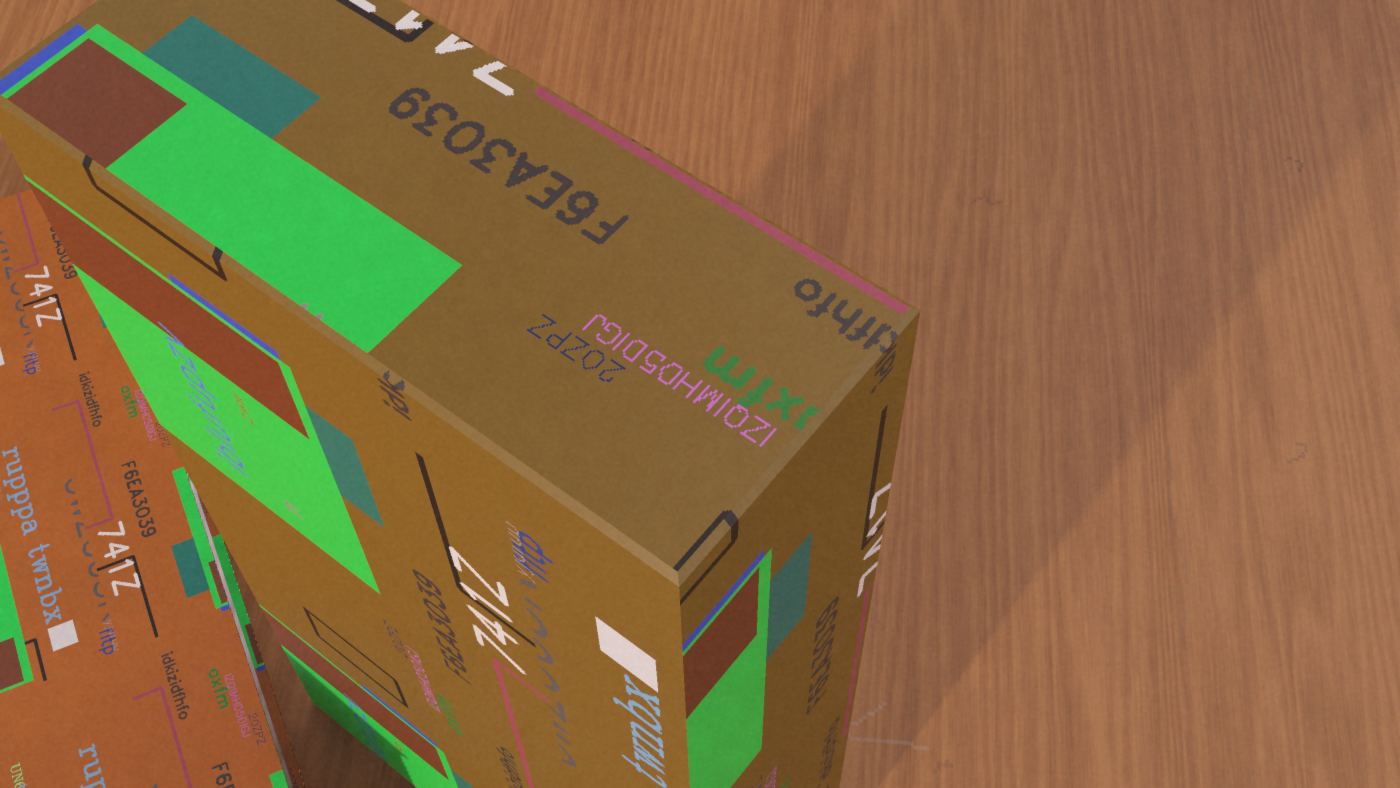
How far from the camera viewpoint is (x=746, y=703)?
0.626 ft

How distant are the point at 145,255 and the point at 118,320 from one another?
0.032m

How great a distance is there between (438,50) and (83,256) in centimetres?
5.4

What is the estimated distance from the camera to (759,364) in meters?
0.158

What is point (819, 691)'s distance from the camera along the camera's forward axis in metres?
0.221

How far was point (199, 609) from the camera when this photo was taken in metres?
0.306

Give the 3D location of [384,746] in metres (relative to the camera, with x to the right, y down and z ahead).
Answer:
(-0.059, 0.066, 0.308)

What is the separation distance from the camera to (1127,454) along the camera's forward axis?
1.167 feet

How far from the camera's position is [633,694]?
179mm

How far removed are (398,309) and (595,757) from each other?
0.242 feet

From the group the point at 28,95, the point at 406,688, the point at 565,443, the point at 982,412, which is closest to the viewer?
the point at 565,443

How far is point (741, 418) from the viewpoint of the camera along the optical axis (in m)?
0.155

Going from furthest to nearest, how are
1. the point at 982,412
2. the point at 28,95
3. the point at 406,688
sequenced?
the point at 982,412, the point at 406,688, the point at 28,95

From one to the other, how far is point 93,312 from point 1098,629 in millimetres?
218

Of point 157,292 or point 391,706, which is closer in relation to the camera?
point 157,292

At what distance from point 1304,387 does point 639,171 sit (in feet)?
0.786

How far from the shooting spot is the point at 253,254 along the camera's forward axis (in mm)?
166

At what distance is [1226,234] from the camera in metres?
0.388

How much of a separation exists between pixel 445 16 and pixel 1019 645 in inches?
8.73

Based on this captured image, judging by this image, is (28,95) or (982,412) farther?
(982,412)

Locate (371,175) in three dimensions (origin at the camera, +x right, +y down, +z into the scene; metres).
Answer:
(-0.034, -0.023, 0.172)

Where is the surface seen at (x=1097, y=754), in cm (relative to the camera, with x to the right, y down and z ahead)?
(7.7, 7.0, 31.9)
